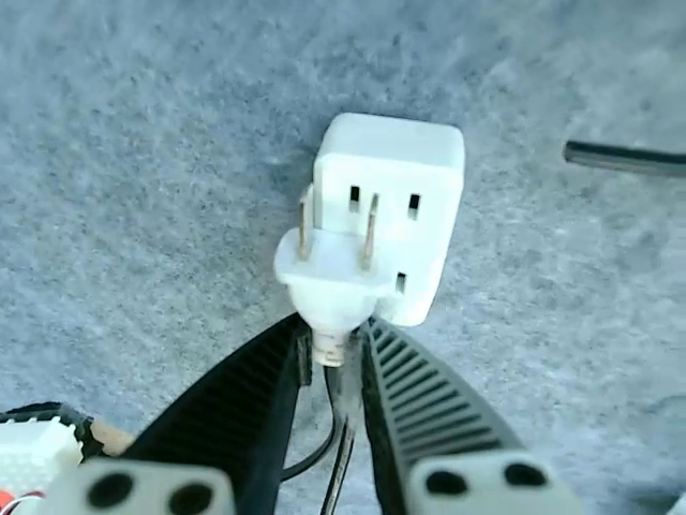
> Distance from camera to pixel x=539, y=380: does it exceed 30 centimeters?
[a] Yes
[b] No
b
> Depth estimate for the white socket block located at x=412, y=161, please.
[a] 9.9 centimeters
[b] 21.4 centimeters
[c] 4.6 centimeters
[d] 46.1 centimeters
a
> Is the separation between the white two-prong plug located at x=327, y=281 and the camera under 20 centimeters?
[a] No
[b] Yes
b
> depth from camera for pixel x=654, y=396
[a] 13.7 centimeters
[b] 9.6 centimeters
a
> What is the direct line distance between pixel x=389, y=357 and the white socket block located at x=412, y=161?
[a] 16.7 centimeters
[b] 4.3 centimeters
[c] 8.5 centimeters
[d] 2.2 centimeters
b
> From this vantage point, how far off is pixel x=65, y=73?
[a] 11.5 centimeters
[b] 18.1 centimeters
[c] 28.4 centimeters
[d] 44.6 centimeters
a
